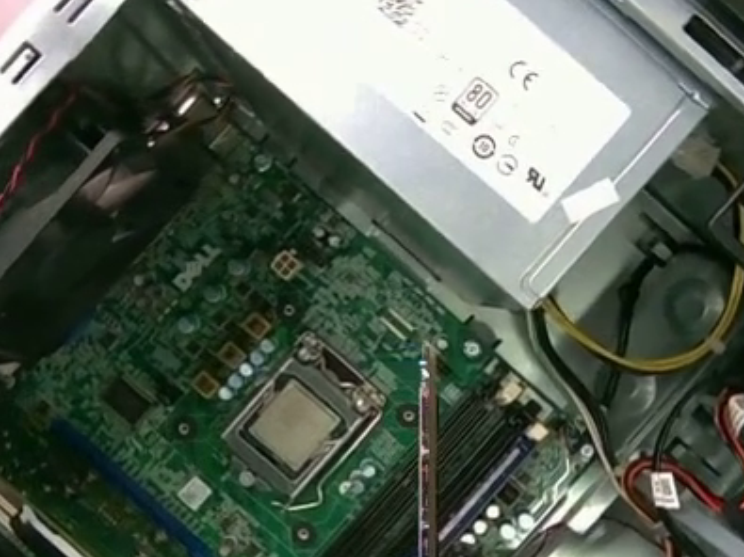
Prompt: Which side edge of the image is the motherboard at (202, 467) not close to, right or left?
Response: right

Prompt: Sliding the motherboard at (202, 467) straight sideways out of the frame, which way is the longer trip, right or left?
Response: right

